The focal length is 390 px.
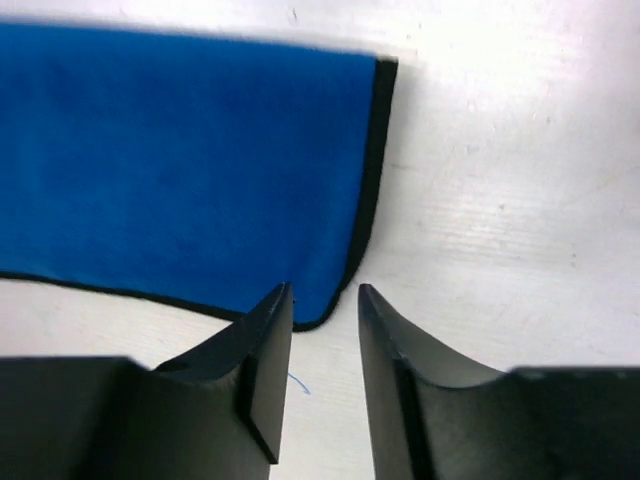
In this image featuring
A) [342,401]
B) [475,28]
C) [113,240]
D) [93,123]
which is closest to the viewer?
[475,28]

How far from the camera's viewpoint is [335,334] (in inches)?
8.89

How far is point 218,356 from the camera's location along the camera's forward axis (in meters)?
0.08

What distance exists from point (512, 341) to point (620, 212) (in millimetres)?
86

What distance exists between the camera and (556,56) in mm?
166

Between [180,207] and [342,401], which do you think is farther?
[342,401]

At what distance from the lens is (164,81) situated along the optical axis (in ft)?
0.60

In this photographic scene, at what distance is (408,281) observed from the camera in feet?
0.69

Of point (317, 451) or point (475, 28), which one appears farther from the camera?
point (317, 451)

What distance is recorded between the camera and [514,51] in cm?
16.8

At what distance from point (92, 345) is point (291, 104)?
20.2cm

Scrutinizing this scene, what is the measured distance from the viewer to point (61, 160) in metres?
0.20

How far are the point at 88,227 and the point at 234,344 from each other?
0.17 metres

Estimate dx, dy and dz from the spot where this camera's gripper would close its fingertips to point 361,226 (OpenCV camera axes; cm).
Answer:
(2.1, -2.6, 4.7)

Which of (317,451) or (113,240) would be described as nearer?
(113,240)

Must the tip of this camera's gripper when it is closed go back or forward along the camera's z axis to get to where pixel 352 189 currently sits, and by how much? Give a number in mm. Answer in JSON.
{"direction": "forward", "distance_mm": 40}

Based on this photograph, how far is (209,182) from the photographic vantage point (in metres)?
0.20

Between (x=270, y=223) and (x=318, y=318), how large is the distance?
6.1cm

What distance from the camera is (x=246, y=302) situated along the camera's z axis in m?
0.22

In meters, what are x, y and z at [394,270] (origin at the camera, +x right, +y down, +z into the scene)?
(0.038, 0.015, 0.209)

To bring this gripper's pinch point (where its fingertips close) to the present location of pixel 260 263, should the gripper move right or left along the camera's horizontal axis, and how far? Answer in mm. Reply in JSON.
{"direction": "left", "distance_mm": 32}

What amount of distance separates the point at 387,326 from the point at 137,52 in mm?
171

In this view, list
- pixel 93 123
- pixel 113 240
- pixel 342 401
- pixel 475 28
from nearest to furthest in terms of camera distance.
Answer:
pixel 475 28 < pixel 93 123 < pixel 113 240 < pixel 342 401

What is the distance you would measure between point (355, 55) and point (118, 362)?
16.5cm

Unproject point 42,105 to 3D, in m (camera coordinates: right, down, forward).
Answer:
(-0.141, -0.068, 0.196)

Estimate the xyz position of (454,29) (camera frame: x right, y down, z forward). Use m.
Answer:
(0.057, -0.091, 0.167)

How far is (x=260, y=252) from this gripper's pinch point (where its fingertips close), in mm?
69
